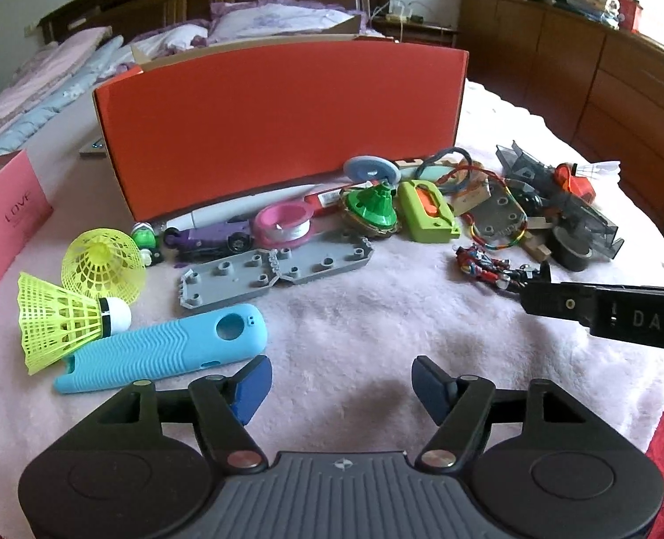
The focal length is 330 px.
Q1. distance camera the grey studded plate located at (x=269, y=272)
A1. The camera is 22.3 centimetres from the grey studded plate located at (x=269, y=272).

Q2. Please tell me the depth of the light blue ribbed silicone case located at (x=160, y=352) as seen from the camera.
A2. The depth is 16.9 centimetres.

Q3. How far into the scene is the surface at (x=266, y=339), counting from the camera?
A3. It's 19.0 centimetres away.

Q4. Which is the closer of the two, the surface at (x=447, y=450) or the orange box located at (x=283, y=122)?
A4. The closer one is the surface at (x=447, y=450).

Q5. Could you estimate how far the purple toy car located at (x=208, y=239) is from the camera?
A5. It's 22.9 centimetres away.

